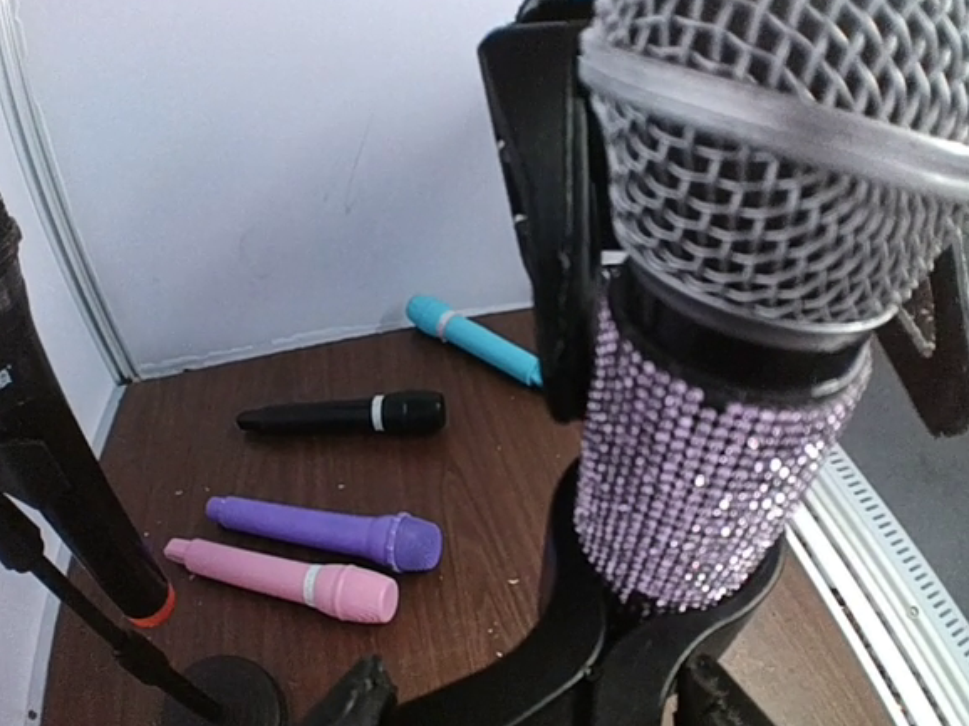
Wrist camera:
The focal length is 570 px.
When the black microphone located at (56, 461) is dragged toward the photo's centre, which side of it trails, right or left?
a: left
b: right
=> a
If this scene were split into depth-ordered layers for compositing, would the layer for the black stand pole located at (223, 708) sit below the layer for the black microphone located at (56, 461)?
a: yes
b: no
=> a
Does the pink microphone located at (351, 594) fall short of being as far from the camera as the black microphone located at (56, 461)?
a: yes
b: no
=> b
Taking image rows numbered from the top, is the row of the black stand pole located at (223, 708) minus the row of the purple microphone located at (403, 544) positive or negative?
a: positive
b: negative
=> a
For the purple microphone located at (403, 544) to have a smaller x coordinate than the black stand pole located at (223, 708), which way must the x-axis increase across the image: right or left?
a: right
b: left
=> b
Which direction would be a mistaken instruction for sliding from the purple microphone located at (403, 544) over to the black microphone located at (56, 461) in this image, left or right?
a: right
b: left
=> a
